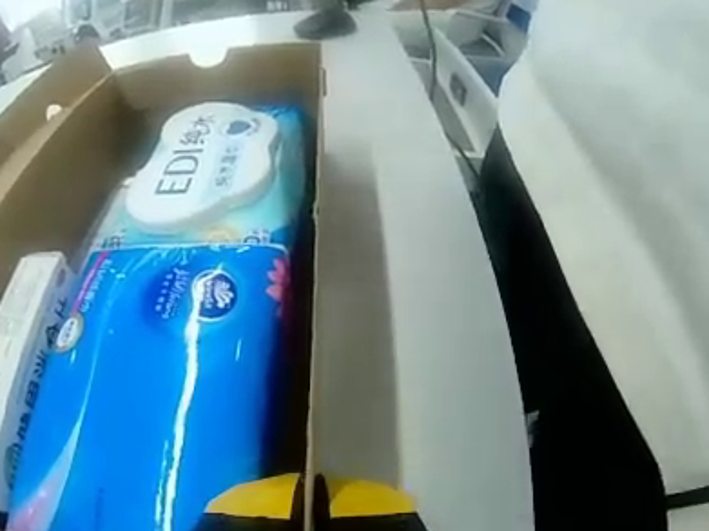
the cardboard shoe box located at <98, 140> depth from viewpoint (centimetres): 19.5
the spot at pixel <354, 292> distance to camera (centimetres): 20.6
farther one between the spot at pixel <82, 53> and the spot at pixel <341, 530>: spot at pixel <82, 53>
lens-to-spot at pixel <35, 40> distance (centimetres): 230.8
the spot at pixel <127, 417> depth value (centimetres): 9.7
the spot at pixel <481, 100>-the spot at pixel <301, 211> closer to camera: spot at pixel <301, 211>
the spot at pixel <82, 53> to the cardboard shoe box located at <98, 140> straight line (centimetres): 9.7
3D dist the spot at pixel <341, 530> to the spot at pixel <301, 211> (centimetres): 14.3
